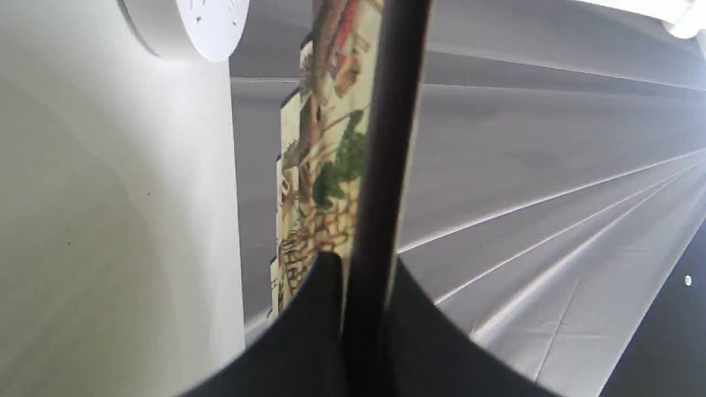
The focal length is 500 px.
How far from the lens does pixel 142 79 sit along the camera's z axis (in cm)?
28.5

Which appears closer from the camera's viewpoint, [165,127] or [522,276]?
[165,127]

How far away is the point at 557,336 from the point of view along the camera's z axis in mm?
1464

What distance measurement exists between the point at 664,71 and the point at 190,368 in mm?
1142

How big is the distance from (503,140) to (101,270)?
104.1 centimetres

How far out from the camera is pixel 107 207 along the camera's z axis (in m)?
0.26

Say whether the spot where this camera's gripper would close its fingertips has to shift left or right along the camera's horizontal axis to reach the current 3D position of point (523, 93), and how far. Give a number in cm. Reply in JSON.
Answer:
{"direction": "right", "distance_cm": 39.6}

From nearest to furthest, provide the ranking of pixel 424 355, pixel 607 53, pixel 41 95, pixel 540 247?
1. pixel 424 355
2. pixel 41 95
3. pixel 607 53
4. pixel 540 247

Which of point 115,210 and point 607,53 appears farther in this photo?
point 607,53

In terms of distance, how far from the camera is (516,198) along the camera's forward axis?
121.9 centimetres

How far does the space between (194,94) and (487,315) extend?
122.3cm

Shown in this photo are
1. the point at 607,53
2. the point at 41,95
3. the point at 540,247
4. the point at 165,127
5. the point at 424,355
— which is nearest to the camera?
the point at 424,355

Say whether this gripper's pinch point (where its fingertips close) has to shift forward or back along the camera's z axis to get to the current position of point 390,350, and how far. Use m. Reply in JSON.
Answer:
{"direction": "back", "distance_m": 0.046}

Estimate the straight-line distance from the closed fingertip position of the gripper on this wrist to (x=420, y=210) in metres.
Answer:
1.14

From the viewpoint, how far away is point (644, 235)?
128.4cm

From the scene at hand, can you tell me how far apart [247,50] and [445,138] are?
0.50m

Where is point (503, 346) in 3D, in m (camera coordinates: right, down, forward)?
(0.454, 0.515, 1.454)

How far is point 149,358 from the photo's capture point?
1.036ft

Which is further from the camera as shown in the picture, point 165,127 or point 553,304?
point 553,304

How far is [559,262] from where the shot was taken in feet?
4.28

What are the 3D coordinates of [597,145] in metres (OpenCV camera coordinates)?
(0.580, -0.055, 1.163)

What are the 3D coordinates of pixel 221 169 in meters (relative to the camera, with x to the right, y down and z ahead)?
(-0.109, -0.001, 0.430)

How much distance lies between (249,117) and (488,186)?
0.60 m

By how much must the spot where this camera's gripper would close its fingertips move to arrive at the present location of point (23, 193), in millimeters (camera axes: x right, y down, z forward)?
(-130, -20, 77)

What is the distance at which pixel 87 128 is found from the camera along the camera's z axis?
0.24 metres

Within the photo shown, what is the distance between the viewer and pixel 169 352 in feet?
1.13

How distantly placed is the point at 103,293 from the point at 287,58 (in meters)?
0.90
